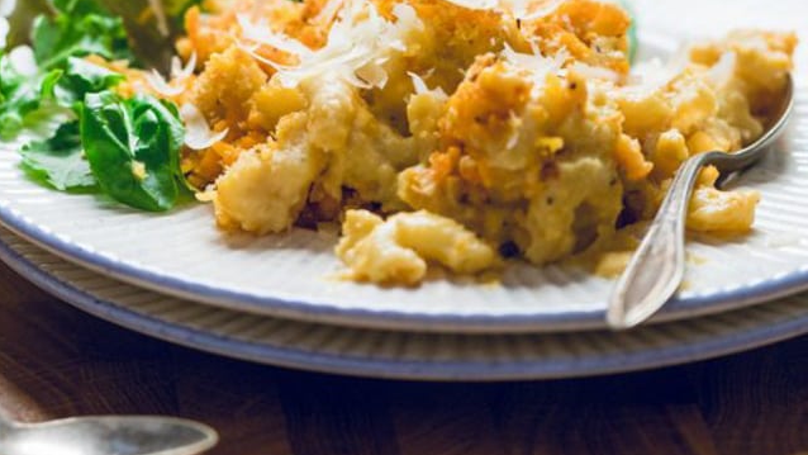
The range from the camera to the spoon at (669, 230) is 0.638 meters.
